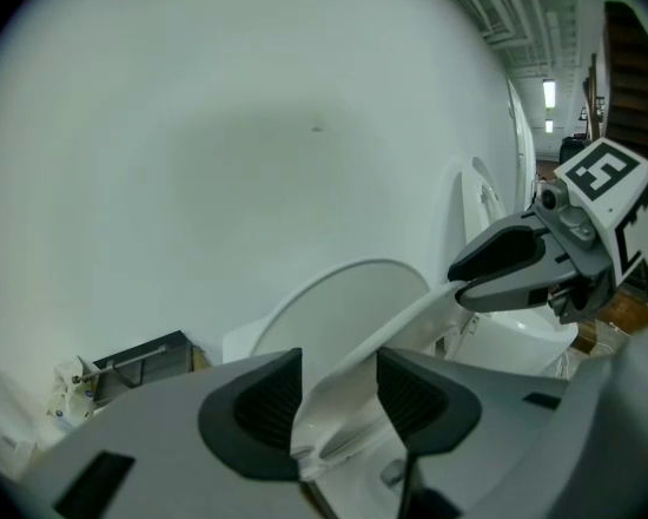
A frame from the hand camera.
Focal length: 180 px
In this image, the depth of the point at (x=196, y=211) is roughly 289 mm.
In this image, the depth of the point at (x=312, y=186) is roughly 378 mm.
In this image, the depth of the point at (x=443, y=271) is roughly 756 mm.
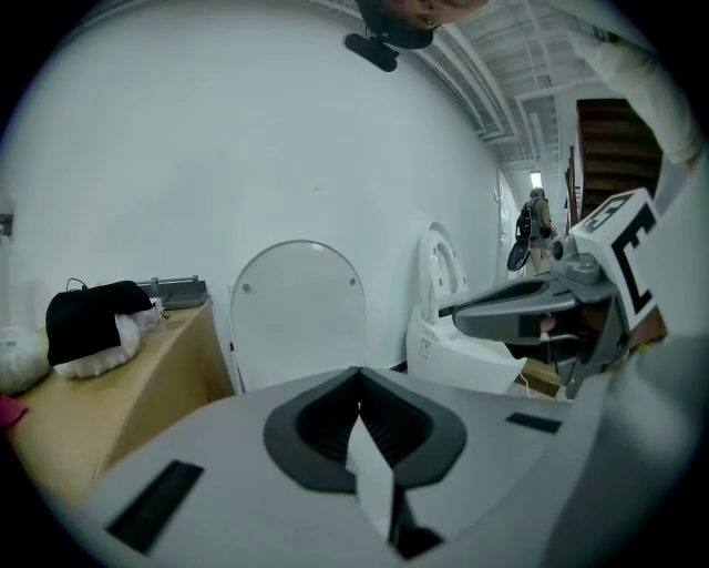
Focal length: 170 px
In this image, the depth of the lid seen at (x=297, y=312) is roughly 402 mm.
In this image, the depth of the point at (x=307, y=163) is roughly 571 mm.
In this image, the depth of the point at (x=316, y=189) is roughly 609 mm.
